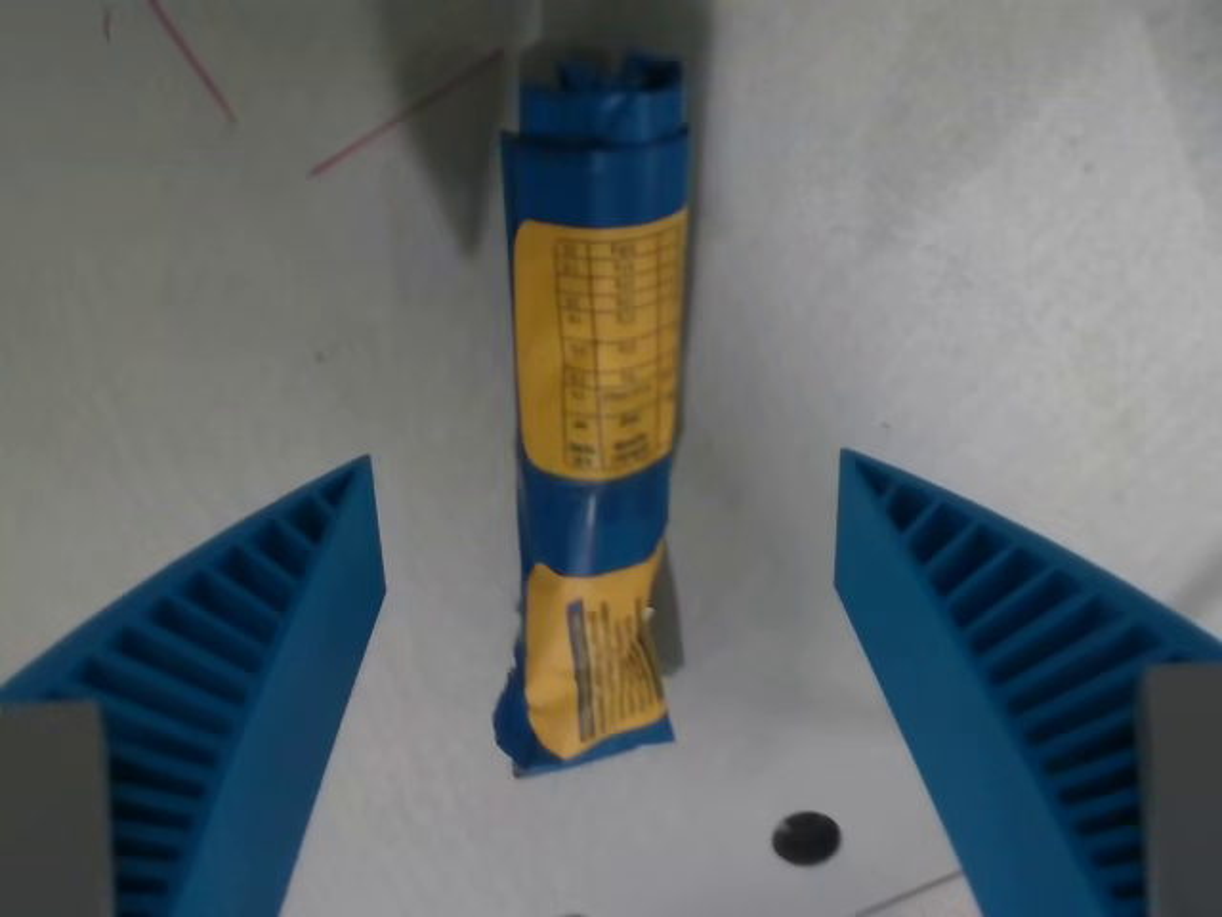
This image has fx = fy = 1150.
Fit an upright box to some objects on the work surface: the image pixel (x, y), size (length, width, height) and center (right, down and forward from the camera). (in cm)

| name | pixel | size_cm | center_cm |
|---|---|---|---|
| blue and yellow packet | [596, 169] | [14.9, 3.7, 3.6] | [-0.5, -0.3, 24.1] |

